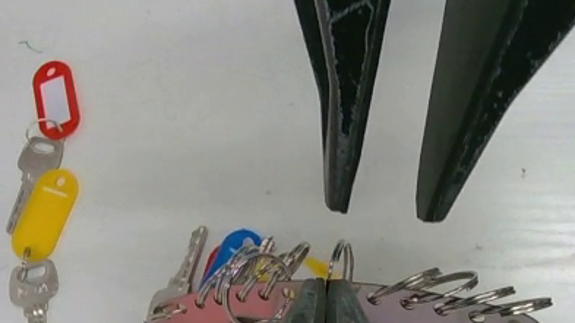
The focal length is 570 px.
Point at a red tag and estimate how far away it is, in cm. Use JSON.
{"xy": [54, 89], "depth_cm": 30.7}
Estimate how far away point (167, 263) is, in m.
0.271
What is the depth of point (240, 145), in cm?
28.0
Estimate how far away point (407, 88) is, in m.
0.273
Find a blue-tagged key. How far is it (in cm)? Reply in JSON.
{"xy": [240, 238], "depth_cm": 26.5}
